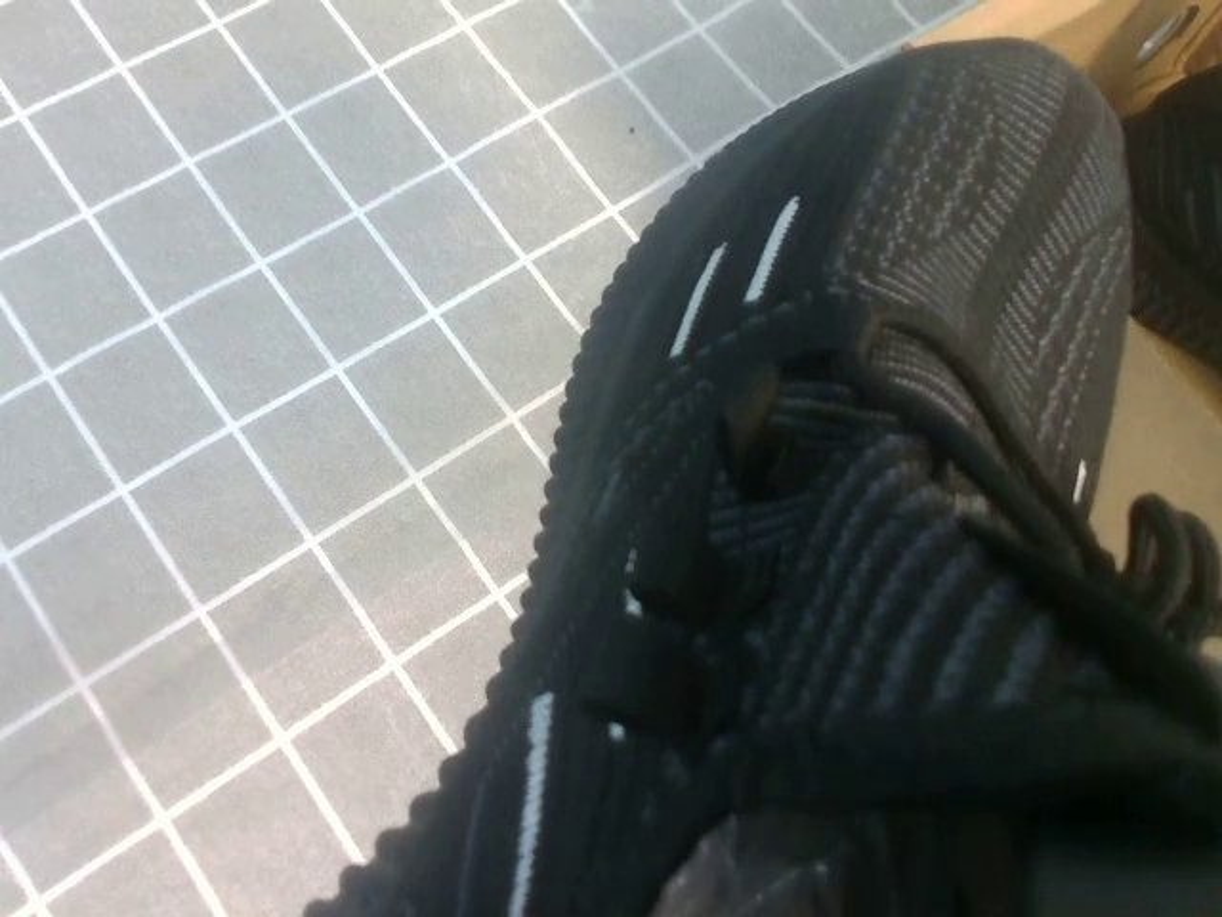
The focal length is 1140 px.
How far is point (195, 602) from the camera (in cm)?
35.8
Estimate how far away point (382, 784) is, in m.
0.345
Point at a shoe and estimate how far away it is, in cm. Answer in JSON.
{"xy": [1173, 142], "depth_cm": 38.4}
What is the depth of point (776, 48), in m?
0.462
